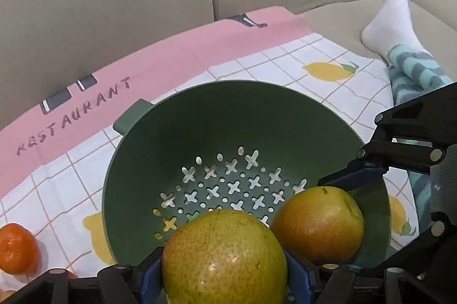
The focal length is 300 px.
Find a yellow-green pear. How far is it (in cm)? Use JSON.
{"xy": [224, 271], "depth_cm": 10.9}
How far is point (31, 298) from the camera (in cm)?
7.2
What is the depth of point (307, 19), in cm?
48.7
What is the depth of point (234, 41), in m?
0.39
